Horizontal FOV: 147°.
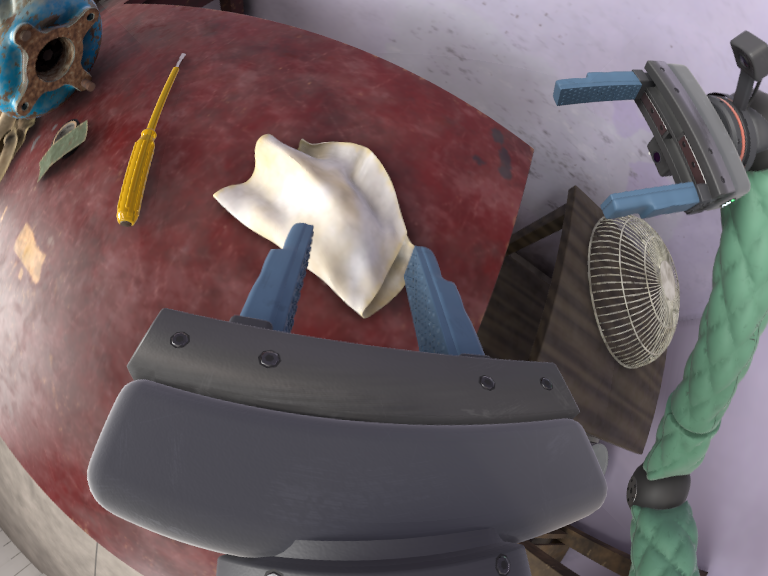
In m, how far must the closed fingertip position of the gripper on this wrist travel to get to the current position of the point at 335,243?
0.050

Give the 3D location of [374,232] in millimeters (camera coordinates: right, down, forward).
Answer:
(-7, -39, 210)

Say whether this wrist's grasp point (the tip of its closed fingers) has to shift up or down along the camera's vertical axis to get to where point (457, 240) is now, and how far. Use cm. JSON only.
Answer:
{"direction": "up", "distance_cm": 2.2}

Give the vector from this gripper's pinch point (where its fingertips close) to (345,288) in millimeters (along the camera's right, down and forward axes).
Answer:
(-14, 19, 47)

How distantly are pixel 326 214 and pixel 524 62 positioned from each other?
2.088 ft

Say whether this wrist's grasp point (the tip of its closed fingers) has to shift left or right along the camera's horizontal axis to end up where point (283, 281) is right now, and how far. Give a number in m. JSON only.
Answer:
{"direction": "left", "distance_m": 0.023}

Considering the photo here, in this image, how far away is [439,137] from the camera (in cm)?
26.7

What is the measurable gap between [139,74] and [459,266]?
42.9 cm

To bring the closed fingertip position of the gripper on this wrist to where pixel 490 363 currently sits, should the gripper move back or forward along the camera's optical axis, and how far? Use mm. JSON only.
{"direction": "back", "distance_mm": 78}

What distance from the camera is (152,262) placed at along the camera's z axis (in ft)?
0.608

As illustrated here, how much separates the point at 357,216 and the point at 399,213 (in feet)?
0.136

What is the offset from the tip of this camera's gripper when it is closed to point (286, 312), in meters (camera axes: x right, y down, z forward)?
(-0.018, 0.026, -0.063)

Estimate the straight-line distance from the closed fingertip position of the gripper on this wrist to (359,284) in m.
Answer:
0.053

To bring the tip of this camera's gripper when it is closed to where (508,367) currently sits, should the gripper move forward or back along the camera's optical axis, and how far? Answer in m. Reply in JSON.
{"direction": "back", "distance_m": 0.077}

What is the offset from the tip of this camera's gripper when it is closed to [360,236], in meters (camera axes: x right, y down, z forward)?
(-0.004, -0.017, 0.050)

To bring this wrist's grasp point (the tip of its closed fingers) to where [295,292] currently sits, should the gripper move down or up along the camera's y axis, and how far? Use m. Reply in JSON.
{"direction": "down", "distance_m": 0.020}

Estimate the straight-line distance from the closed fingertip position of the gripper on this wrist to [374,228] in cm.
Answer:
6.4

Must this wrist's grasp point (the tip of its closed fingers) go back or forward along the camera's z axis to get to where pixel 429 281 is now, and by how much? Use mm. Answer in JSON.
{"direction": "back", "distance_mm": 26}

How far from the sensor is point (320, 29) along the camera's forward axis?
592 millimetres

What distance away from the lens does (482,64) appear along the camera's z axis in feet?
1.759
